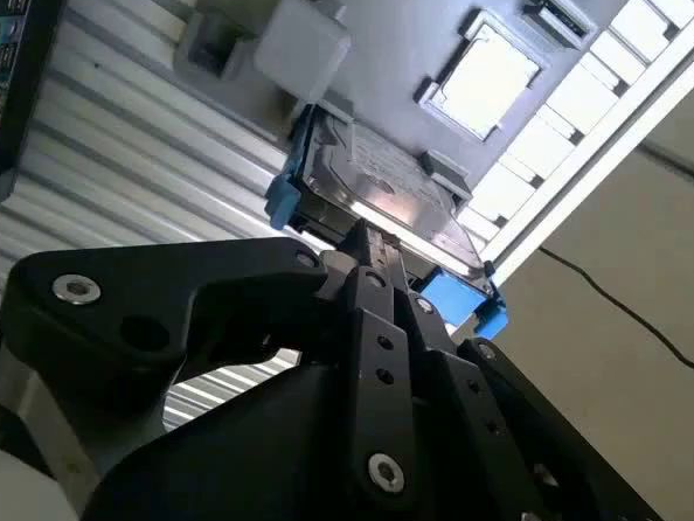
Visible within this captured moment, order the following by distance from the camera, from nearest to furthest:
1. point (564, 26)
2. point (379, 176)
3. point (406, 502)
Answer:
point (406, 502)
point (379, 176)
point (564, 26)

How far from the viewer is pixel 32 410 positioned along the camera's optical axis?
7.1 centimetres

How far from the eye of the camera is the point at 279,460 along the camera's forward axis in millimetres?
68

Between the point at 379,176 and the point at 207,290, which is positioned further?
the point at 379,176

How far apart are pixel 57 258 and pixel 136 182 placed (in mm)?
293

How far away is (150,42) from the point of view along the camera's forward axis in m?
0.291

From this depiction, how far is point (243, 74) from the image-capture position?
0.297m

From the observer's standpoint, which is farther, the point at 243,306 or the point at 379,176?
the point at 379,176

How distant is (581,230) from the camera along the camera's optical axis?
1264 mm

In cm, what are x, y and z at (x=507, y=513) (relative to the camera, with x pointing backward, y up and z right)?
(-6.6, -3.7, 2.3)

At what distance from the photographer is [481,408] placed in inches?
3.45

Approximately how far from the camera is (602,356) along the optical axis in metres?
1.520

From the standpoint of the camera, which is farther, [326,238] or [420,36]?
[420,36]

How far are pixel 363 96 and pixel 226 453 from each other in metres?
0.273

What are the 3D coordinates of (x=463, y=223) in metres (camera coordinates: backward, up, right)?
(-0.358, 0.029, 0.090)

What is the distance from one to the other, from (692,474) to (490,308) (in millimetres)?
2335

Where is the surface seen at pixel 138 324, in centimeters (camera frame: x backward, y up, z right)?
(-7.4, -1.0, -3.3)

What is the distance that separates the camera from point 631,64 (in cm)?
29.6

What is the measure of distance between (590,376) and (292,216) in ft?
5.545

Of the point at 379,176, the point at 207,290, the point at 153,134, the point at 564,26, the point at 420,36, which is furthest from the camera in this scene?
the point at 153,134

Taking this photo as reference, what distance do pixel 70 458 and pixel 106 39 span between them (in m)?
0.302

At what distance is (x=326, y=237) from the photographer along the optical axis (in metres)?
0.189

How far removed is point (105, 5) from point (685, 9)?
0.353 meters
